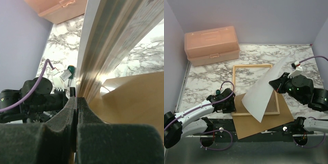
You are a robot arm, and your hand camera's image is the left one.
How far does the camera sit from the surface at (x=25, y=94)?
approximately 34.5 centimetres
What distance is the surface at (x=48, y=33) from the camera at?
approximately 86.0 centimetres
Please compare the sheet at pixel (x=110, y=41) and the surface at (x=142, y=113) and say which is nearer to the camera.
the sheet at pixel (x=110, y=41)
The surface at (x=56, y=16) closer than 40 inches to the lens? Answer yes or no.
yes
